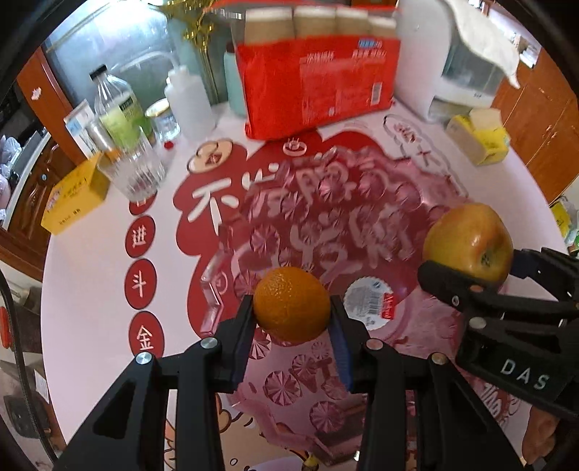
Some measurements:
**Question:** What width must the gripper clear to close on the orange at x=290, y=300? Measure in inches.
**Answer:** 1.5 inches

**Question:** Tell me how far into the scene the orange at x=290, y=300 sits, measured from the camera. Measure in inches.
**Answer:** 3.8 inches

**Question:** What's the distance to the apple at x=471, y=241 from the camera position? Measure in inches.
**Answer:** 3.6 inches

